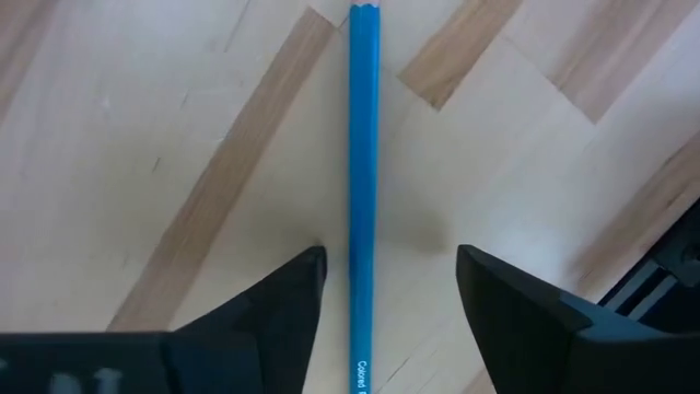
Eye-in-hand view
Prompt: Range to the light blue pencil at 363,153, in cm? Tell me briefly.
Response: The light blue pencil at 363,153 has a depth from the camera of 9.4 cm.

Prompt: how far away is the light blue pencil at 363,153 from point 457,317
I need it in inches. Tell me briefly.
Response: Between point 457,317 and the light blue pencil at 363,153, the distance is 2.6 in.

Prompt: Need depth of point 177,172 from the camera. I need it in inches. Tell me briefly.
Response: In this image, the depth of point 177,172 is roughly 3.6 in.

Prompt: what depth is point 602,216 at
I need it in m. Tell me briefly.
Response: Along the camera's viewing axis, point 602,216 is 0.111 m out.

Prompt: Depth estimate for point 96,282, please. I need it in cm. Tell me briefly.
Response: Relative to the camera, point 96,282 sits at a depth of 9.8 cm.

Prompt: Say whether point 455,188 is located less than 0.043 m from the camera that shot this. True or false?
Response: false

